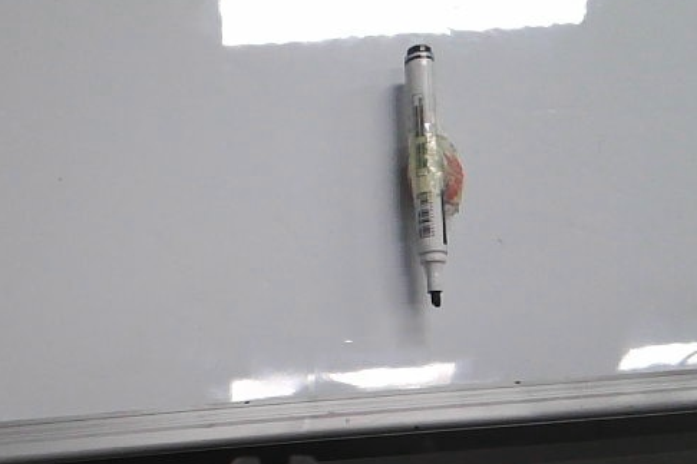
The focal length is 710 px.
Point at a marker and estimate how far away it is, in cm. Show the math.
Position in the image: (426, 171)
Endpoints: (420, 44), (433, 303)
Size in pixels = sqrt((433 - 420)^2 + (303 - 44)^2) = 259 px
Real size ≈ 13.6 cm
Depth = focal length * real size / size in pixels = 710 * 13.6 / 259 = 37.3 cm
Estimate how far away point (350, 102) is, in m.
0.37
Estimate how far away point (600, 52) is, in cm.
39.5
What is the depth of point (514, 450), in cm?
36.8
